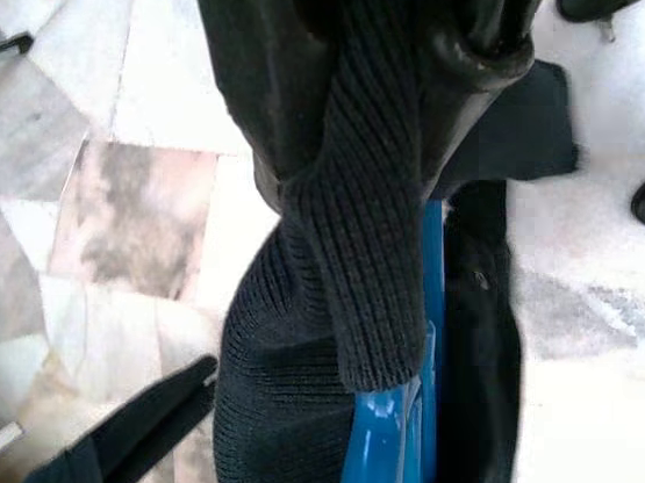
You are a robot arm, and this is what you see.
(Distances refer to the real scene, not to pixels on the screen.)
**What distance separates the spot at 80,47 from the spot at 77,127?**
Estimated: 14.8 centimeters.

**Which has more distance from the camera: the spot at 607,129 or the spot at 130,182?**
The spot at 130,182 is deeper.

**Please report the distance between the lens and the spot at 328,280.**
It's 6.5 centimeters away.

**Between the spot at 187,150 and the spot at 607,129, how far is it?**
roughly 67.0 centimeters

**What depth would a depth sensor at the camera report for the spot at 80,47?**
About 85.7 centimeters.

